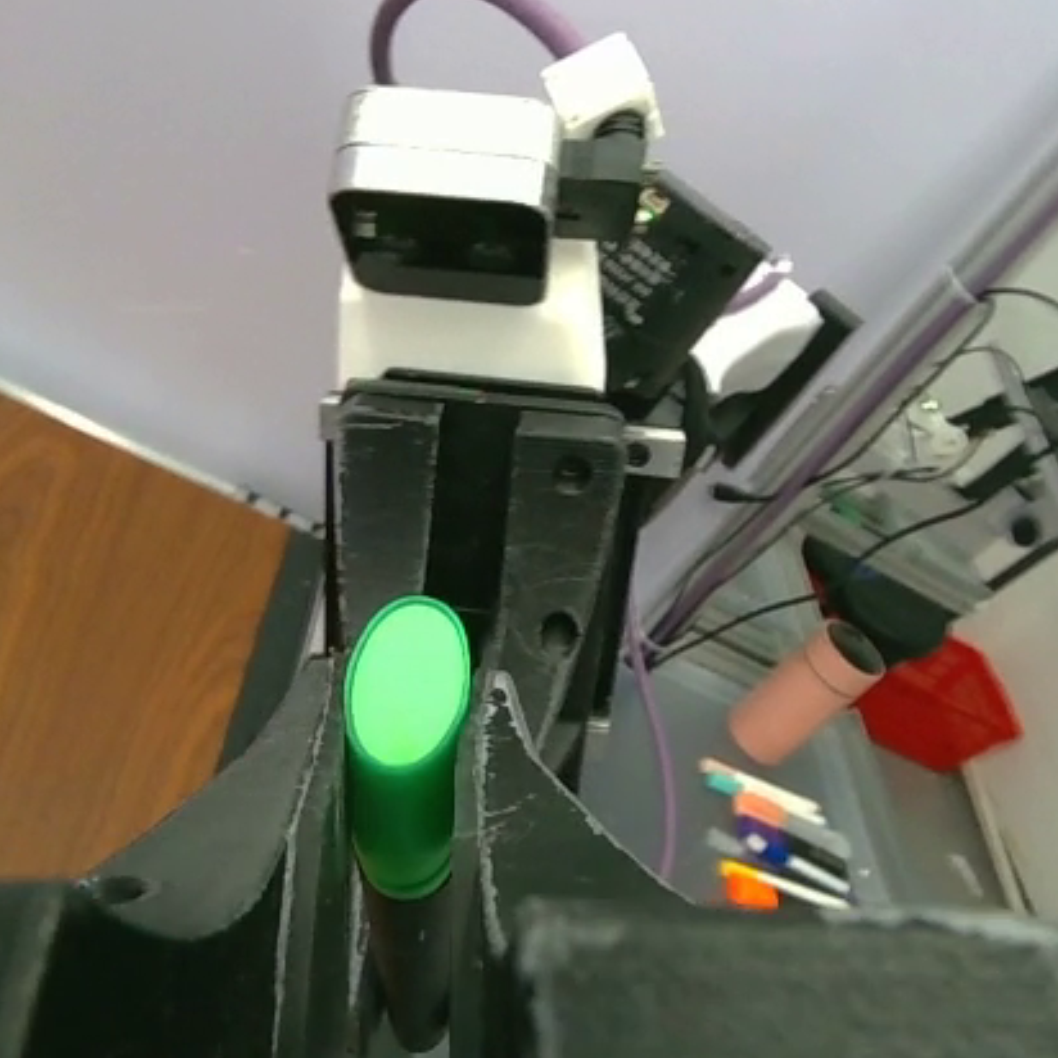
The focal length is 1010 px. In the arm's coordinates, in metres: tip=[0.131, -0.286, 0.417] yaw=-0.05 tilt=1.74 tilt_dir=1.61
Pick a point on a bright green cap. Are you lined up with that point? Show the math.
Bright green cap: pixel (404, 720)
Where the gripper would land if it went straight down: below the image
Offset right in the image: about -0.009 m
Offset up in the image: about -0.023 m, ignoring height (the point only appears above the landing spot because of the viewpoint)
Image right, in the arm's axes = (cos(yaw), sin(yaw)) = (cos(-0.05), sin(-0.05)) = (0.999, -0.050)
Image up, in the arm's axes = (-sin(yaw), cos(yaw)) = (0.050, 0.999)
Move = offset right * image right + offset up * image up = -0.009 * (0.999, -0.050) + (-0.023) * (0.050, 0.999) = (-0.010, -0.023) m
New position = tip + move = (0.131, -0.286) + (-0.010, -0.023) = (0.121, -0.309) m
Length of the move = sqrt((-0.010)^2 + (-0.023)^2) = 0.025 m
Lined up (within 0.02 m)? 0.025 >= 0.02, so no
